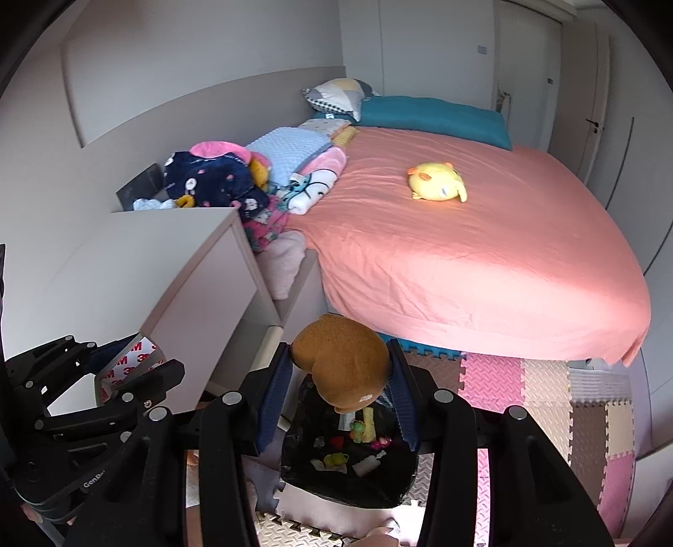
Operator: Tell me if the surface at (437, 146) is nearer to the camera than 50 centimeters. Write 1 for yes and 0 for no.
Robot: 0
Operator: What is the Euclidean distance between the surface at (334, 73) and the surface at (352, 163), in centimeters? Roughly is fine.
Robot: 153 centimeters or so.
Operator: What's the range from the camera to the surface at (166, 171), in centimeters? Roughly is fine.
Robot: The surface at (166, 171) sits about 59 centimeters away.
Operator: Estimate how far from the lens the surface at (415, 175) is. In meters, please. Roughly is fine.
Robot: It's roughly 0.83 meters from the lens.
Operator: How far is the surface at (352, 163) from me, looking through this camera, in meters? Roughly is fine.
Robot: 1.09 meters, roughly.
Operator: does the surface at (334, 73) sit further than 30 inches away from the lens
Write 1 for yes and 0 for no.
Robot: 1
